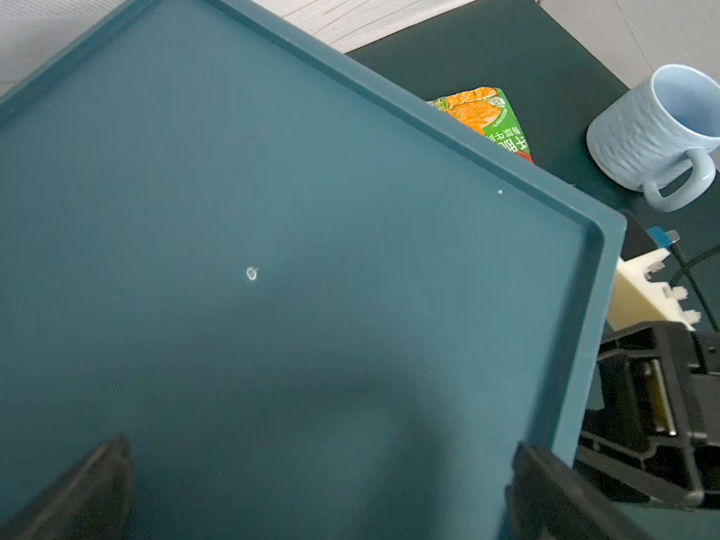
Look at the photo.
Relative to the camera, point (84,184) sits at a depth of 0.127 metres.
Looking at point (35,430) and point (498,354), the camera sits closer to point (35,430).
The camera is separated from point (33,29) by 0.265 metres.
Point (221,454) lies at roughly 0.110 metres from the camera.
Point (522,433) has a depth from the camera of 0.129 metres.
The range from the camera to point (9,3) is 0.245 metres.
